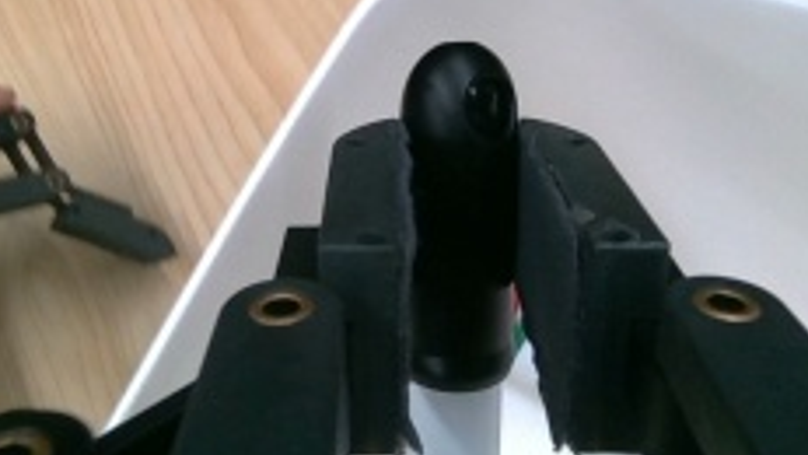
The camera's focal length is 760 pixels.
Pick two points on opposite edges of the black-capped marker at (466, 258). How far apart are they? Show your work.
Real size: about 5.0 cm
Edge pixels: (458, 43), (472, 389)
Size in pixels = sqrt((472 - 458)^2 + (389 - 43)^2) = 346 px
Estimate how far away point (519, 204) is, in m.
0.10
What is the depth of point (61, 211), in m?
0.25
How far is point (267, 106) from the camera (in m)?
0.31
